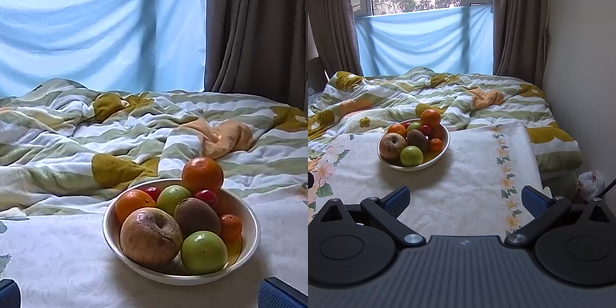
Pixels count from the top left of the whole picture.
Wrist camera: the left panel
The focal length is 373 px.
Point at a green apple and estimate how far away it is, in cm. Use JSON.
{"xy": [204, 251], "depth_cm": 39.1}
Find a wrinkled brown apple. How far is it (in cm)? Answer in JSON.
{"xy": [152, 236], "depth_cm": 39.3}
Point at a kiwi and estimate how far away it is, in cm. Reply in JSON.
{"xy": [197, 215], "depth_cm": 43.8}
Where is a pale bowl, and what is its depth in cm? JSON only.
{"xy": [249, 243], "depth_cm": 44.3}
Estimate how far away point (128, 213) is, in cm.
46.3
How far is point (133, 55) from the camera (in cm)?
157.8
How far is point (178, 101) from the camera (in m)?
1.35
